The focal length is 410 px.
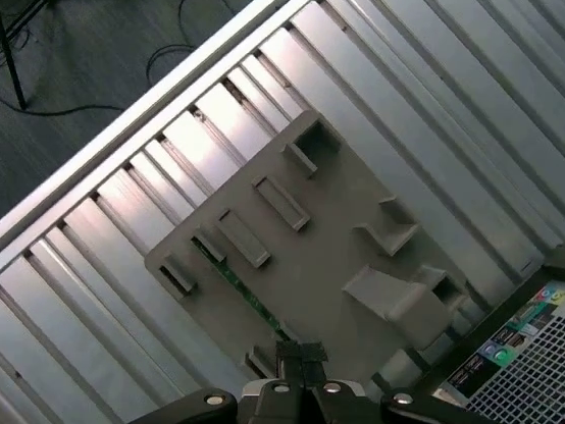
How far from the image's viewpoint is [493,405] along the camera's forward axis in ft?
0.98

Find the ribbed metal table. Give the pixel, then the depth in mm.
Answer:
(71, 261), 361 mm

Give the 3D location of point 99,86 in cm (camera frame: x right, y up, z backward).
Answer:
(-54.1, 37.2, -117.0)

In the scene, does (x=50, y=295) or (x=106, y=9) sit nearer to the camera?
(x=50, y=295)

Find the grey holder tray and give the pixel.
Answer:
(331, 246)

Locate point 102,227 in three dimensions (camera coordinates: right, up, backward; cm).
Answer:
(-16.4, -1.4, -36.3)

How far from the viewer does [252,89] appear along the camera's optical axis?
373 mm

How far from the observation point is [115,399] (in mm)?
358

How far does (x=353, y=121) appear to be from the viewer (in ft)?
1.23

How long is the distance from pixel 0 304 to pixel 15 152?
99.5 centimetres

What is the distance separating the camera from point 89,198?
362 mm

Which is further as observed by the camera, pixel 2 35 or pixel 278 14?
pixel 2 35

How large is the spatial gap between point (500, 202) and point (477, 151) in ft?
0.17

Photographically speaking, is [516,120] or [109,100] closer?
[516,120]

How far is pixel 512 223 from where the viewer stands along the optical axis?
38.2 centimetres

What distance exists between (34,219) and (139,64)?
37.39 inches

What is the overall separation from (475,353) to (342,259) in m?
0.14

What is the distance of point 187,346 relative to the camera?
363 millimetres

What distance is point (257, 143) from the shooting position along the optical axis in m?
0.37
